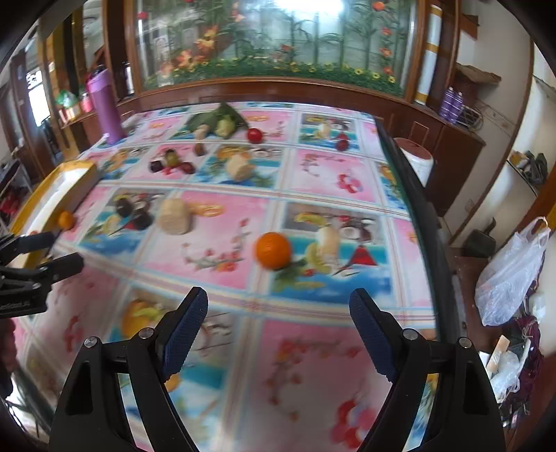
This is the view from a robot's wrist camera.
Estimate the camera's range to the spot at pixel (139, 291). Around 18.2 centimetres.
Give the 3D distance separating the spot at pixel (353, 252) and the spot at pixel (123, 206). Around 30.2 centimetres.
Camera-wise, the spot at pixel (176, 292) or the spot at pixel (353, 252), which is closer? The spot at pixel (176, 292).
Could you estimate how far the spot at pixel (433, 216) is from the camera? Around 25.4 centimetres.
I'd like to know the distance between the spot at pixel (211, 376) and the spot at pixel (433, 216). Around 33.8 centimetres.
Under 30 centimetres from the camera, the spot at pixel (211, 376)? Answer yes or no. Yes.
